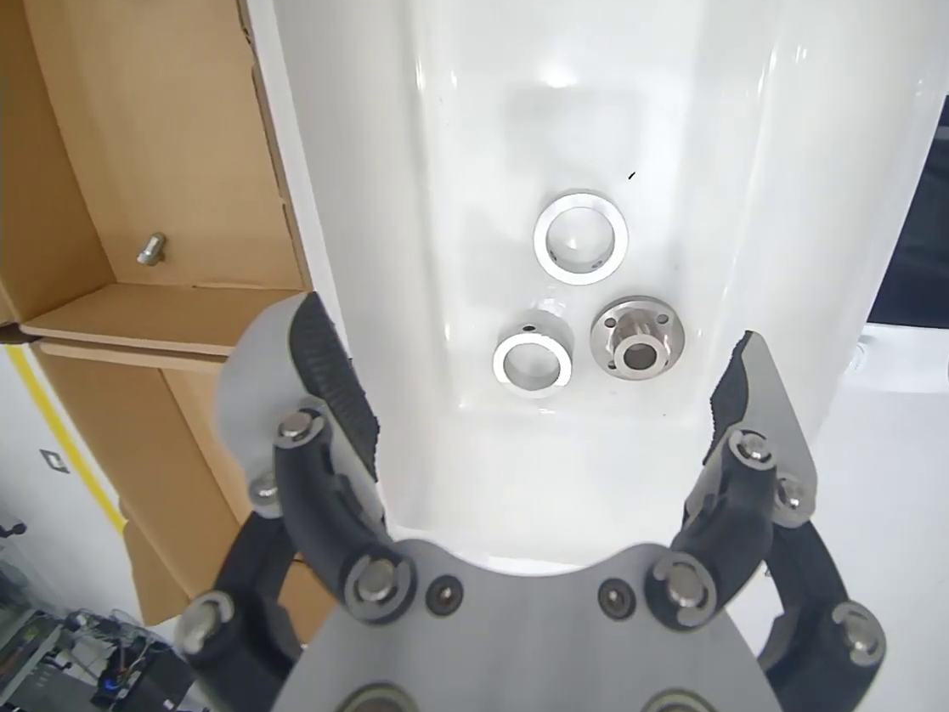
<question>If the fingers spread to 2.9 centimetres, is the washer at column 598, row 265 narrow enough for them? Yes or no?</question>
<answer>no</answer>
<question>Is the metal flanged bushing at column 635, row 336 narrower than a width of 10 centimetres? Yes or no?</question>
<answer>yes</answer>
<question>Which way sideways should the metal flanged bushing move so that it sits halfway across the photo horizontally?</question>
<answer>left</answer>
